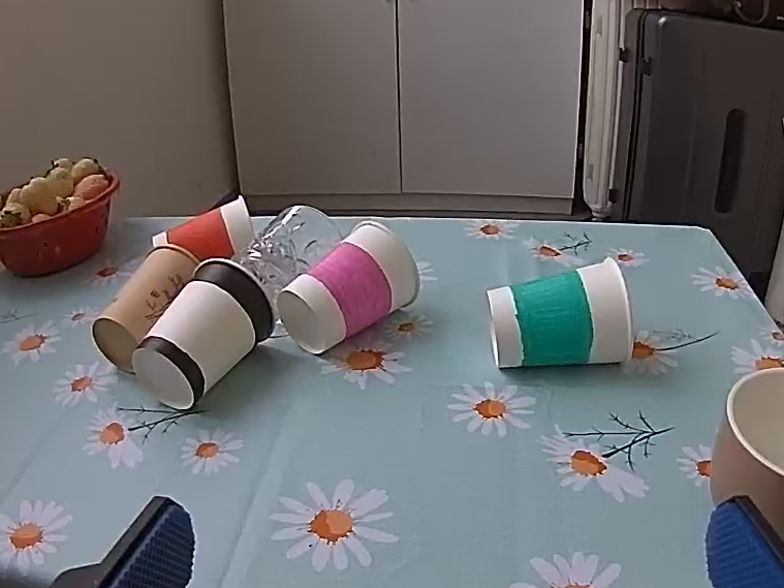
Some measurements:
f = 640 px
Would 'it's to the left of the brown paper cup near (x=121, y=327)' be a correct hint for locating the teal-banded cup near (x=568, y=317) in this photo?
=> No.
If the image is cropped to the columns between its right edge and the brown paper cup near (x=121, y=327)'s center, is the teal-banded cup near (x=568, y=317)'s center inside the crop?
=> Yes.
